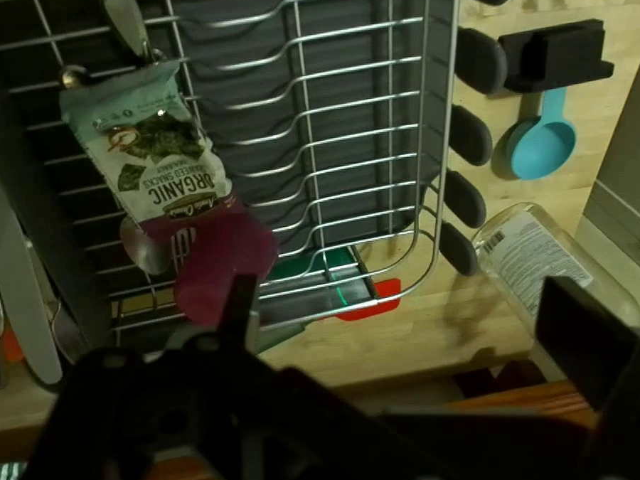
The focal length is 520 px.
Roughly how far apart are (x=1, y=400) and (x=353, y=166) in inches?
20.09

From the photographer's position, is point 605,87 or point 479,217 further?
point 605,87

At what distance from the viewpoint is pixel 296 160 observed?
486 mm

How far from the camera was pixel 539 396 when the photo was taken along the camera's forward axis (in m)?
0.64

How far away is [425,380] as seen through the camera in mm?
811

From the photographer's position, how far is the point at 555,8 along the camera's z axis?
48.8cm

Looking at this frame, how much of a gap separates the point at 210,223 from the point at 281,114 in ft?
0.38

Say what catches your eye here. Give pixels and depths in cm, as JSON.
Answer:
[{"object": "dish rack", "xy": [444, 139], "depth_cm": 40.0}, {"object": "counter", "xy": [408, 343], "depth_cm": 74.6}, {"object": "snack bag", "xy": [156, 146], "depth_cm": 37.4}, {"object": "purple cup", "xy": [230, 259], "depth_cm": 42.0}]

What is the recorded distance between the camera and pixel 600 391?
0.13 meters

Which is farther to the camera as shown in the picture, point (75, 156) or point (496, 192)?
point (496, 192)

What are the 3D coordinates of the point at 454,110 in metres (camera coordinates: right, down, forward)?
(0.106, -0.102, 0.415)

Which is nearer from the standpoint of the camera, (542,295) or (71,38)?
(542,295)

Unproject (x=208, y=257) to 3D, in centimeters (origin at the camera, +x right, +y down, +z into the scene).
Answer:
(-9.0, 1.4, 41.9)

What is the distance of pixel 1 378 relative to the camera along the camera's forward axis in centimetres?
56.6

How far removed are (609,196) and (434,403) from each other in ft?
2.27

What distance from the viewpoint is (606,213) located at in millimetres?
1195

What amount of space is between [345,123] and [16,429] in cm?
57.1

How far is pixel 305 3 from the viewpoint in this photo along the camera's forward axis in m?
0.39
